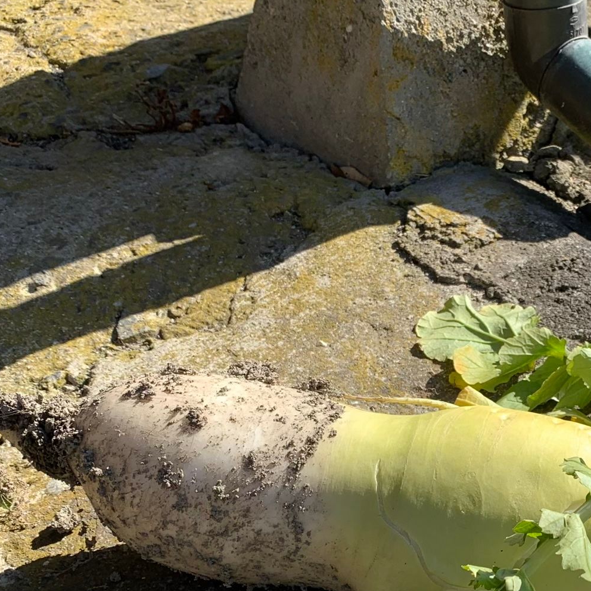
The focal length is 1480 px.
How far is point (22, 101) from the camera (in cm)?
99.4
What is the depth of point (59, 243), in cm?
87.5
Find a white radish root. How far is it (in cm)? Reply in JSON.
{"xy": [389, 504], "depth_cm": 65.2}
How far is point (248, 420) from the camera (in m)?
0.671
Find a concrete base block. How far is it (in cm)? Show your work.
Position in the image: (381, 63)
Endpoints: (250, 39), (528, 93)
Size in pixels = sqrt((528 - 250)^2 + (93 - 39)^2) = 283 px
Real size ≈ 18.1 cm
Depth = focal length * real size / size in pixels = 1480 * 18.1 / 283 = 94.7 cm
